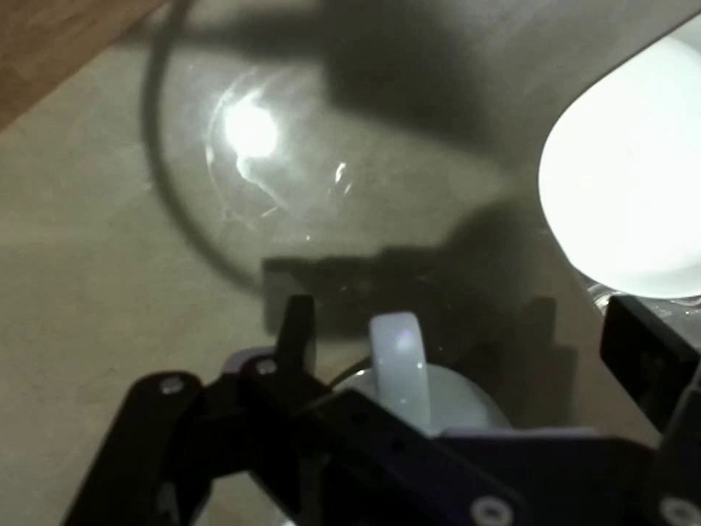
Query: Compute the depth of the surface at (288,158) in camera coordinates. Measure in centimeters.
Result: approximately 17.4 cm
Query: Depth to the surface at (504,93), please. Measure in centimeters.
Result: approximately 16.8 cm
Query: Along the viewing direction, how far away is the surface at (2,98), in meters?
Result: approximately 1.038 m
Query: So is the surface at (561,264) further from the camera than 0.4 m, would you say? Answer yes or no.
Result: no
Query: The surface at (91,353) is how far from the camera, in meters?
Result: approximately 0.193 m
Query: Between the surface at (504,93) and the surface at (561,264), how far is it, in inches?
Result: approximately 2.4 in
